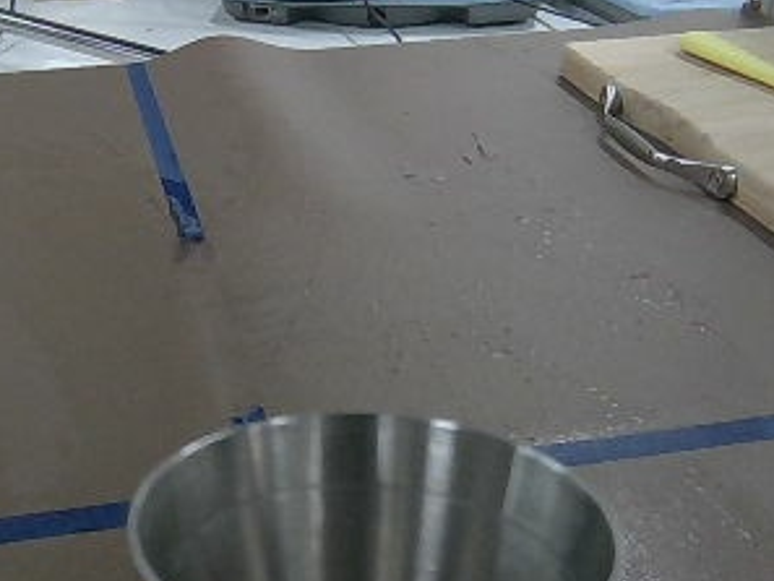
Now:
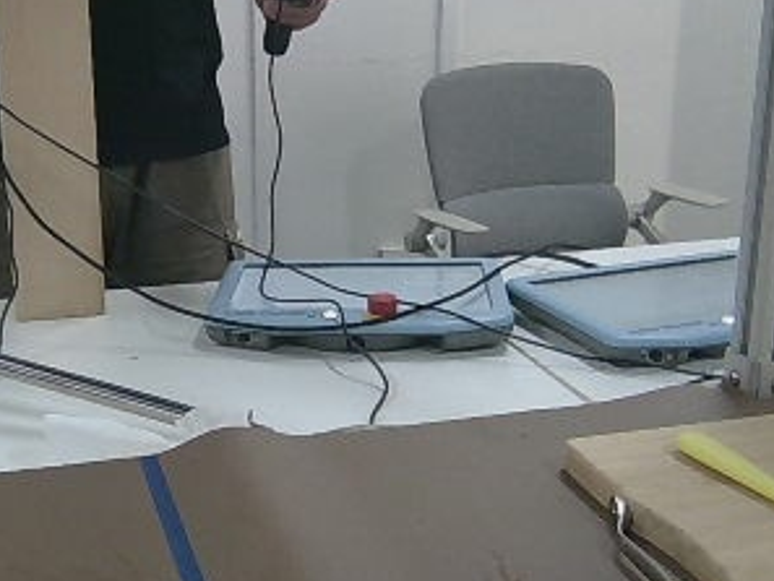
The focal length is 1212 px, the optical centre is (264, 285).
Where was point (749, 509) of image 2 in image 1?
[744, 92]
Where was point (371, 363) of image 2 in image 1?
[391, 35]
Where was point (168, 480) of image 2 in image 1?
[150, 78]
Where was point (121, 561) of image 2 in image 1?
[93, 137]
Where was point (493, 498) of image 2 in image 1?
[482, 94]
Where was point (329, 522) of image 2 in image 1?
[309, 110]
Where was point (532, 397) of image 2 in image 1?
hidden
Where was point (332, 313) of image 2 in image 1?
out of view
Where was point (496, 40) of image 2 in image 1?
out of view
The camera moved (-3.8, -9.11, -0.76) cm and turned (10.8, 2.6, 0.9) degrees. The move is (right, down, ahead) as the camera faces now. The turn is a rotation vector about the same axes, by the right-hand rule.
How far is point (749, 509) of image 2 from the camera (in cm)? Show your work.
Same point in image 1: (744, 92)
Lens distortion: small
Corrected for the turn = (744, 92) rotated by (-10.8, -2.6, -0.9) degrees = (675, 317)
Shift in y = 317 - 509 = -192 px
Pixels from centre = 317 - 285 = 32 px
Depth = (focal length × move down - pixels from centre × move ahead) / shift = (1212 × (-9.11) - 32 × (-0.76)) / (-192) = (-11041.32 - (-24.32)) / (-192) = -11017 / (-192) = 57.4 cm
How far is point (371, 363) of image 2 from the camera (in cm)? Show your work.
Same point in image 1: (391, 35)
Lens distortion: small
Corrected for the turn = (391, 35) rotated by (-10.8, -2.6, -0.9) degrees = (331, 266)
Shift in y = 266 - 363 = -97 px
Pixels from centre = 266 - 285 = -19 px
Depth = (focal length × move down - pixels from centre × move ahead) / shift = (1212 × (-9.11) - (-19) × (-0.76)) / (-97) = (-11041.32 - 14.44) / (-97) = -11055.76 / (-97) = 114.0 cm
